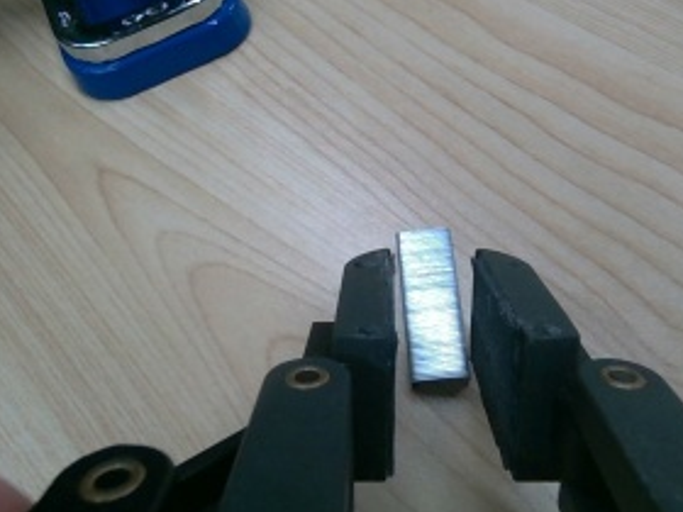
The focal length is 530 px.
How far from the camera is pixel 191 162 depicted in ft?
0.508

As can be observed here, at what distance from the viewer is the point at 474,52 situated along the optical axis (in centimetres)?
15.8

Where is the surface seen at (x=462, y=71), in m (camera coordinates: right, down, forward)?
(0.036, -0.054, 0.155)

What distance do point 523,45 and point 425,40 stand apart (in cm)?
3.0

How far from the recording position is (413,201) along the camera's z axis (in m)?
0.137

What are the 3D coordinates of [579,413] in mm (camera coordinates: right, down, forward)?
(30, 20, 64)

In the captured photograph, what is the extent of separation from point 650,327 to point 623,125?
0.058 metres

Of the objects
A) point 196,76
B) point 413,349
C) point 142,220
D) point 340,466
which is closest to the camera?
point 340,466

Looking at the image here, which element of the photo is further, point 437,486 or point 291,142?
point 291,142

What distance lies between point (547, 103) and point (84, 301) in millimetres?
133

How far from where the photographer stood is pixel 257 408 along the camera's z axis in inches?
2.54

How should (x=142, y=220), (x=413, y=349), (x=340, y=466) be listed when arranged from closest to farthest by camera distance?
(x=340, y=466), (x=413, y=349), (x=142, y=220)

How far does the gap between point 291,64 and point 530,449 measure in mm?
135

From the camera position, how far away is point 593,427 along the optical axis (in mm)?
60

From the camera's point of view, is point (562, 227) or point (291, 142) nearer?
point (562, 227)

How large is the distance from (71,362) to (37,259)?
0.033 m

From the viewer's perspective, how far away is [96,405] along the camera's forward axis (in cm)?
12.5

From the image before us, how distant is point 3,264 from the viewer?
0.148 meters

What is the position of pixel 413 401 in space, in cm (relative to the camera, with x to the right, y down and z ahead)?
(1.6, 3.1, 11.3)

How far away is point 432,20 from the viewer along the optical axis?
167mm

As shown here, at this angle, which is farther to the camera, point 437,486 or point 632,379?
point 437,486

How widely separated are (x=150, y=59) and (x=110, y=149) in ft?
0.098

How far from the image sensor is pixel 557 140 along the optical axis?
5.45 inches
